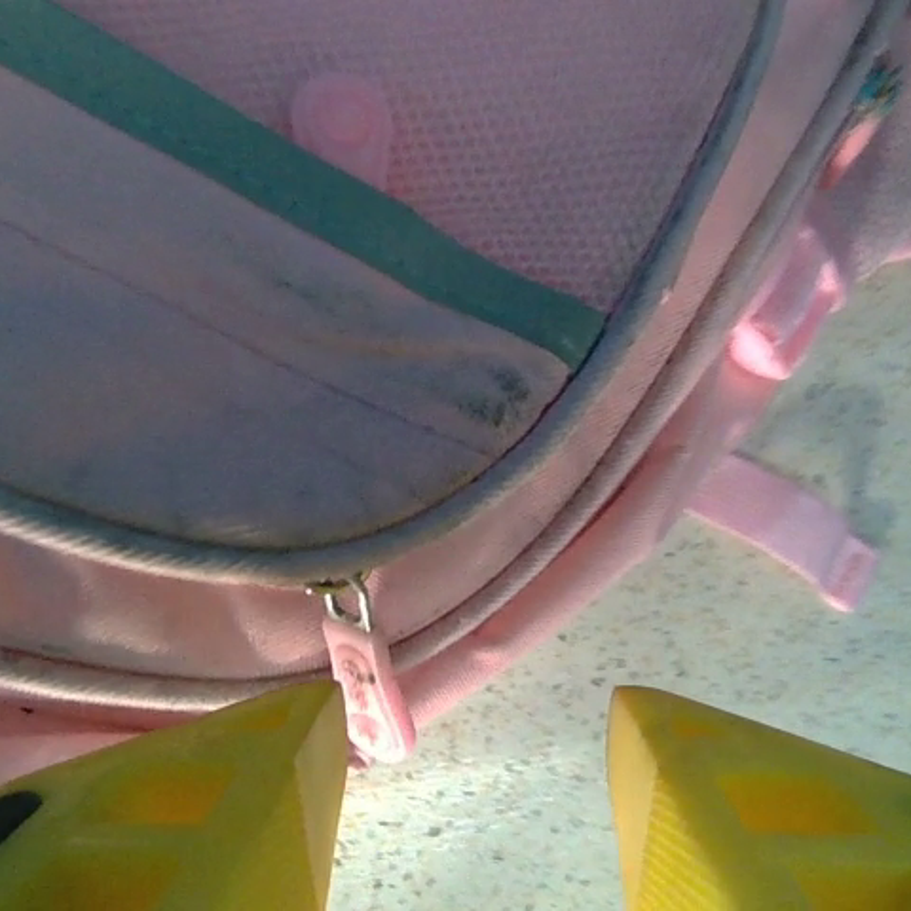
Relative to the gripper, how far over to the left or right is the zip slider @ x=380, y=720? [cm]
1.5 centimeters to the left

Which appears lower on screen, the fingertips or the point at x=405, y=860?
the point at x=405, y=860

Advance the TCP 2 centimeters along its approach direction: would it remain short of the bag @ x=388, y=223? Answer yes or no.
yes

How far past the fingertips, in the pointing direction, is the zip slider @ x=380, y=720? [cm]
roughly 1.7 centimeters

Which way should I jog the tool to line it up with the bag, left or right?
left

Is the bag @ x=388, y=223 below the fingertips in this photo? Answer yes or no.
no

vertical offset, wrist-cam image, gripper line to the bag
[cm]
5.6 centimeters up

